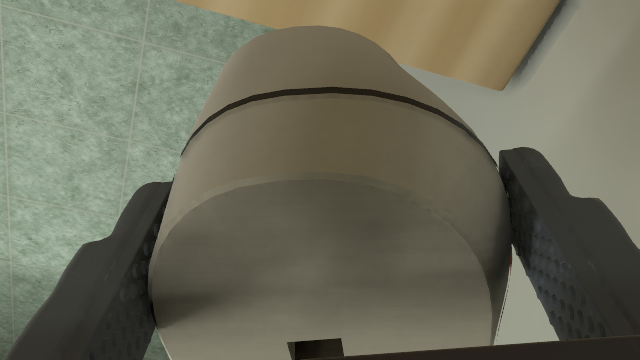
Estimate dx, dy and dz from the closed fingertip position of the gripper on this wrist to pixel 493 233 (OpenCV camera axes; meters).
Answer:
(0.032, 0.007, -0.035)

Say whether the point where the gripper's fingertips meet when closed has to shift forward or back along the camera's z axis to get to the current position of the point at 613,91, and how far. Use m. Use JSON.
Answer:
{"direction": "forward", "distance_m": 0.139}

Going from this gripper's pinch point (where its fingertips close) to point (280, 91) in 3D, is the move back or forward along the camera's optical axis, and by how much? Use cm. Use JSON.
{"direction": "back", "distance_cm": 3.5}

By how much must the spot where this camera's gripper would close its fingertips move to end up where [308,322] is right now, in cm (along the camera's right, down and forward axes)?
(-0.7, 2.7, -2.9)

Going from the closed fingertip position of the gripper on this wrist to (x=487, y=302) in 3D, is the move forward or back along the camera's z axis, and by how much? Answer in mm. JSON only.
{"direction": "back", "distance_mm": 33}

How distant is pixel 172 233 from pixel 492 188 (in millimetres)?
69

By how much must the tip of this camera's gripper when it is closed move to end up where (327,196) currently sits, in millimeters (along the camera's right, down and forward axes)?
(-3, -2, -56)

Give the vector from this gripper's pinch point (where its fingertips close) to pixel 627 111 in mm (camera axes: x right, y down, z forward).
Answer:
(143, -38, 126)

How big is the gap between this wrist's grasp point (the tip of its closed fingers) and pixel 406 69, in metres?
0.479

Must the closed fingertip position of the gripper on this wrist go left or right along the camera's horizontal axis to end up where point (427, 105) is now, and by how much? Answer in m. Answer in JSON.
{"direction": "right", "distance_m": 0.019}

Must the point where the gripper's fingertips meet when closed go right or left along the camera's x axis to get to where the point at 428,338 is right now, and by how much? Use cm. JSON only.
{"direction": "right", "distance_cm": 2.1}

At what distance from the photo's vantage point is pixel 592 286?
0.339 feet

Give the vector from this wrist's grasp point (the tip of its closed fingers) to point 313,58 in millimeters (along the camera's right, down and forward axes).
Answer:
(-6, -34, -19)

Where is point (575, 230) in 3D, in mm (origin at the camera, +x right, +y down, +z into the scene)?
(50, 10, 117)

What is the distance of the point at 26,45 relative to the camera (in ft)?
4.063

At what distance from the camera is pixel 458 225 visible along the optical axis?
0.376 ft

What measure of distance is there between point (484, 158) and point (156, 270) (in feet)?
0.246

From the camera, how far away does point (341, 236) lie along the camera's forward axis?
0.115m

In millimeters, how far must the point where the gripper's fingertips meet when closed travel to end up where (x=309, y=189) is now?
58

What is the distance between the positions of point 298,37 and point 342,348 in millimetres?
81
